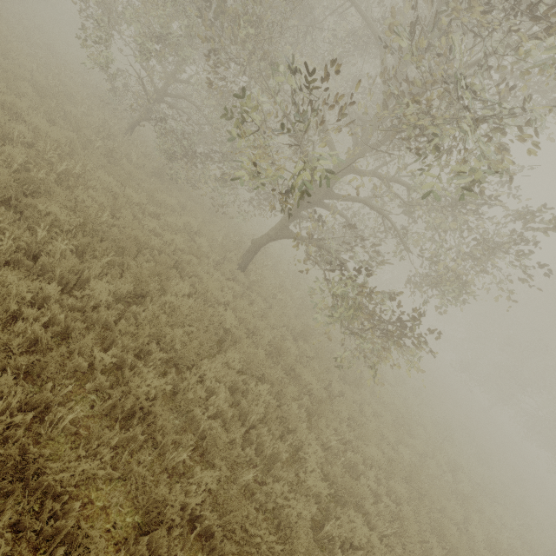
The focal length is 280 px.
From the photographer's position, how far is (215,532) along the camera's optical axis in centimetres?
360

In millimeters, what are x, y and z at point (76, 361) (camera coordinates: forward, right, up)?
(4016, -2905, -1211)

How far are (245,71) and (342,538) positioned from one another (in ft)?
35.0

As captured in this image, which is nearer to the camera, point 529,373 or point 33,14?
point 33,14

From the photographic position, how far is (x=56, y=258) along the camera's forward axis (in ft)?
15.3

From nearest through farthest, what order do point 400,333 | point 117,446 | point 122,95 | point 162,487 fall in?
point 162,487 → point 117,446 → point 400,333 → point 122,95

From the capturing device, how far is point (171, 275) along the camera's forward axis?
23.6 ft

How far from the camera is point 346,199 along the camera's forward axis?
9.45m

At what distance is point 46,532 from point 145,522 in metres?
1.06

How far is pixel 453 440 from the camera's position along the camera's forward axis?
12.8 m

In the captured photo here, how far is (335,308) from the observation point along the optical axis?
25.4 ft

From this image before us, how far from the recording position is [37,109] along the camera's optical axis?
851 cm

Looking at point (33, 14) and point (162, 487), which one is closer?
point (162, 487)

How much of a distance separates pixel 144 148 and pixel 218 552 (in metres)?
13.7

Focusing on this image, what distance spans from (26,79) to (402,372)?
2126 cm

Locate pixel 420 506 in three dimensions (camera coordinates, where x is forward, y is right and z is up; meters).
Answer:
(6.83, 3.51, -5.63)

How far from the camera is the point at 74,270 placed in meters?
4.98

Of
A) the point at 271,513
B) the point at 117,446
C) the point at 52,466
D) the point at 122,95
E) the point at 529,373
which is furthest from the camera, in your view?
the point at 529,373

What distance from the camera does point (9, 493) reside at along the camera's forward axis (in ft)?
8.84

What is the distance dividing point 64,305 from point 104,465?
2.58m

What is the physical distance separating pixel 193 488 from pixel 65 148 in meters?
9.00

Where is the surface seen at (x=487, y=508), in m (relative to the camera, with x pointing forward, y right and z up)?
(9.97, 7.52, -8.27)

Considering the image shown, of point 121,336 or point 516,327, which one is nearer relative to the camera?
point 121,336
